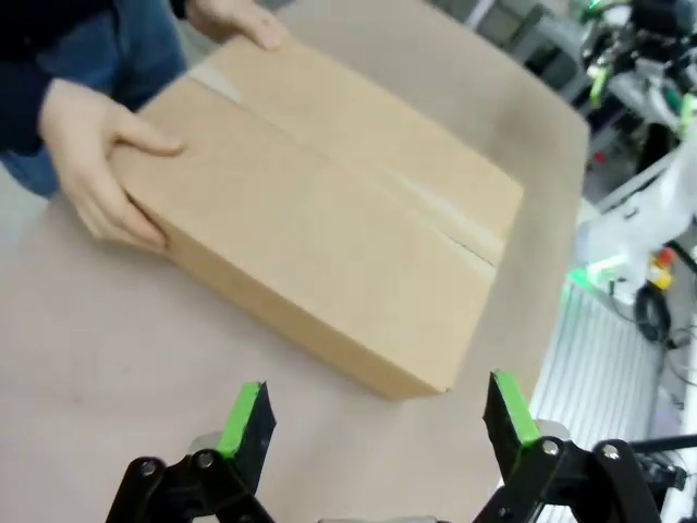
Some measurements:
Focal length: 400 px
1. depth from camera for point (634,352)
~69.8 centimetres
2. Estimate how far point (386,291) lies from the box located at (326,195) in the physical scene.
~9.5 centimetres
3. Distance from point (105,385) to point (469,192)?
~40.4 centimetres
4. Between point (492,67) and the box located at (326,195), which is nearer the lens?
The box located at (326,195)
